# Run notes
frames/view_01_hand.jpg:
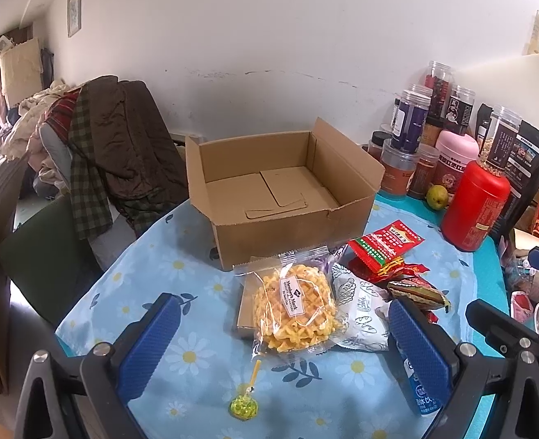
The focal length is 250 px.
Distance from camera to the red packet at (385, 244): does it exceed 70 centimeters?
no
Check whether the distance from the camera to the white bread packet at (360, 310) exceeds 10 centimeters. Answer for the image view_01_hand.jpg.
yes
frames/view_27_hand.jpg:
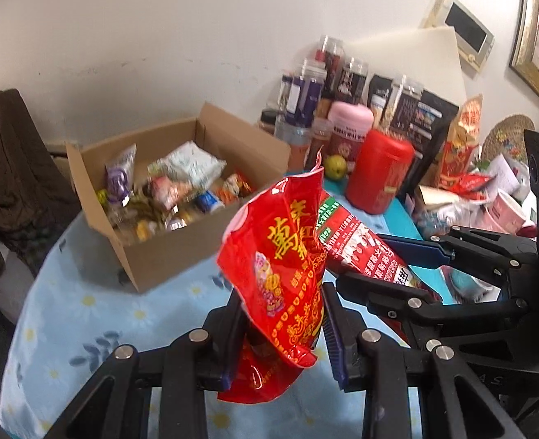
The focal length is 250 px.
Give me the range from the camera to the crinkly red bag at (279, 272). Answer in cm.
8.1 centimeters
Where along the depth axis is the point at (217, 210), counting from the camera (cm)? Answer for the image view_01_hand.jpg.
43.7 centimeters
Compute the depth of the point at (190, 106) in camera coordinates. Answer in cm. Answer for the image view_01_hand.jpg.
91.8 centimeters
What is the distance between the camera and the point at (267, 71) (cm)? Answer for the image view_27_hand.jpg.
56.6 centimeters
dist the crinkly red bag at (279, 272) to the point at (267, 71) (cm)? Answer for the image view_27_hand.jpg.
62.6 centimeters
